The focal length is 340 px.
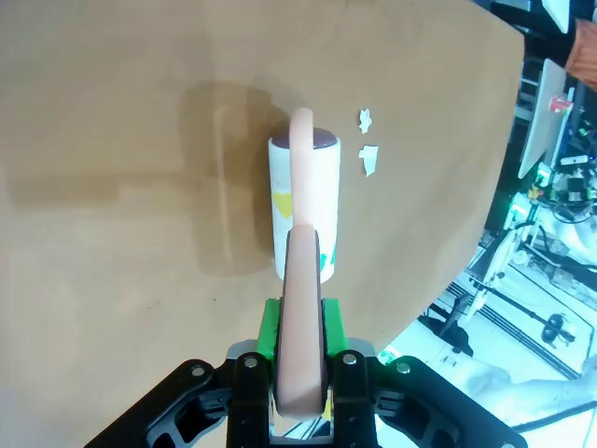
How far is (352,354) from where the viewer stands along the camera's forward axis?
0.105 m

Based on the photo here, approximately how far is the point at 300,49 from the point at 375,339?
464 millimetres

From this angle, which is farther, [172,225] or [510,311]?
[510,311]

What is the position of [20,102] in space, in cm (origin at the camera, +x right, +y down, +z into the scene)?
(-12.1, -5.6, 10.4)

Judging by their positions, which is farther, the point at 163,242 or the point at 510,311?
the point at 510,311

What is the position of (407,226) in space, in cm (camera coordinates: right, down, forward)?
(14.0, -0.3, 41.9)

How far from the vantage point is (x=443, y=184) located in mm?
452

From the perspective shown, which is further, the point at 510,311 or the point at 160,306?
the point at 510,311

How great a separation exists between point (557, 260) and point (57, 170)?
16.904 ft

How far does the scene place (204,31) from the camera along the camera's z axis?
0.492 ft

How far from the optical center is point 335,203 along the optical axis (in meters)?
0.208

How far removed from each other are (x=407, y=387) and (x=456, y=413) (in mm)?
18

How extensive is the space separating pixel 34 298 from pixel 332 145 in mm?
189

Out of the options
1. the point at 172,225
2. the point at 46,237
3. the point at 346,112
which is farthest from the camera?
the point at 346,112

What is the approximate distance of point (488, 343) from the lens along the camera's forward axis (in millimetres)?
3084

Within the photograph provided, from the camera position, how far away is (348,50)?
22.3 centimetres

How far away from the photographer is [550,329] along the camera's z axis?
289.0cm

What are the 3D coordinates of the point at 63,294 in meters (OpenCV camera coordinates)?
(-0.131, 0.037, 0.155)

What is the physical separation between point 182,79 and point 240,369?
14.0cm

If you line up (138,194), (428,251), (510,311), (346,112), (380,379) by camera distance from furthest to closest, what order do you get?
(510,311) > (428,251) > (346,112) > (138,194) > (380,379)

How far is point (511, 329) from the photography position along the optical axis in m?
3.139

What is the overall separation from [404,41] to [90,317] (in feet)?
1.061

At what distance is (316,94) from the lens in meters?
0.221
